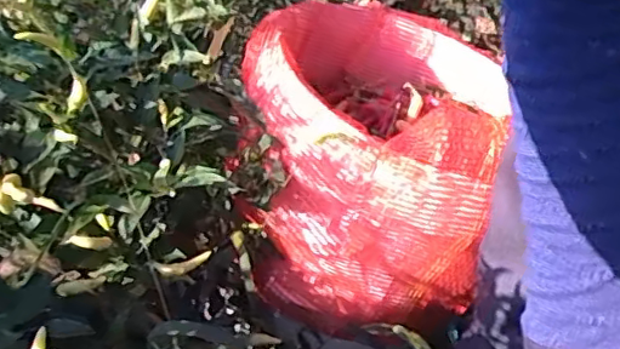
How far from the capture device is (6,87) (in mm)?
519

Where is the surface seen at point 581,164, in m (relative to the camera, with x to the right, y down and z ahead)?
(0.107, -0.004, 0.271)

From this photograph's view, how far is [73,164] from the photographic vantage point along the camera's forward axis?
53.8 cm

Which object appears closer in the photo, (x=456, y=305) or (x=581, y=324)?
(x=581, y=324)

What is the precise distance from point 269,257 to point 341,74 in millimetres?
253

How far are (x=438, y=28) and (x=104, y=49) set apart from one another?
404mm

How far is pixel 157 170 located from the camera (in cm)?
51.1

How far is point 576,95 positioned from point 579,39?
21 millimetres

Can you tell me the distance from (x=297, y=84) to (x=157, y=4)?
15.0cm

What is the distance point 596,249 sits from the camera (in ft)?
0.903

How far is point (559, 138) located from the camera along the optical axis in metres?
0.277

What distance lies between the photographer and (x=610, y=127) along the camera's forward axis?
262 mm

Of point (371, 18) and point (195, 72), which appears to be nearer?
point (195, 72)

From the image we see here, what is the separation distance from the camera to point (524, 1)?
27.2cm

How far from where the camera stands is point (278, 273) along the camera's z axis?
2.125 ft

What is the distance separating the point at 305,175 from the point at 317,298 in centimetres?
12.9

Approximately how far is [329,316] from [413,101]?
0.225 metres

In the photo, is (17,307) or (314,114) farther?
(314,114)

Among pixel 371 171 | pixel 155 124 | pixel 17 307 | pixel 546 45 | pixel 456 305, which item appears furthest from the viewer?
pixel 456 305

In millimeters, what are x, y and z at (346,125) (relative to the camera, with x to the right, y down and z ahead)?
(28, -38, 539)

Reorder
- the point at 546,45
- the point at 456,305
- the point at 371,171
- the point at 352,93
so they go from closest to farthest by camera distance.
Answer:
the point at 546,45 → the point at 371,171 → the point at 456,305 → the point at 352,93

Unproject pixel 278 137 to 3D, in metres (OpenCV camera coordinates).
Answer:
(-0.027, -0.031, 0.583)

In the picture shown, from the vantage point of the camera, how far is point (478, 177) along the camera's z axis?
1.723ft
